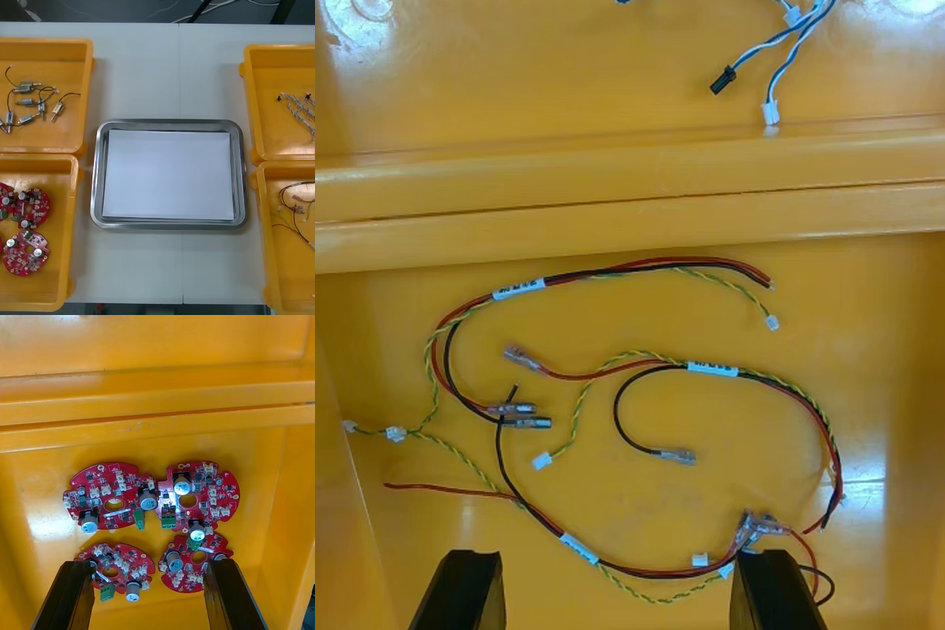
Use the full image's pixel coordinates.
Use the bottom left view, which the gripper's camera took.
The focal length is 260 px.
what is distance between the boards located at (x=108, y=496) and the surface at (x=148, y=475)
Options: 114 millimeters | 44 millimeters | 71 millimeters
44 millimeters
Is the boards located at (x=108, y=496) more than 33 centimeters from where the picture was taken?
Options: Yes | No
No
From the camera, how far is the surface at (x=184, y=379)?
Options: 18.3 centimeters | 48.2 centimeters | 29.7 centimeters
18.3 centimeters
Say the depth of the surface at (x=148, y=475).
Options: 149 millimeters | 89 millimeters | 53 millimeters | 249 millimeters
249 millimeters
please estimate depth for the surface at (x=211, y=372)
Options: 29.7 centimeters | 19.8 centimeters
19.8 centimeters
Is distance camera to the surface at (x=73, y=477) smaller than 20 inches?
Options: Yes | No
Yes
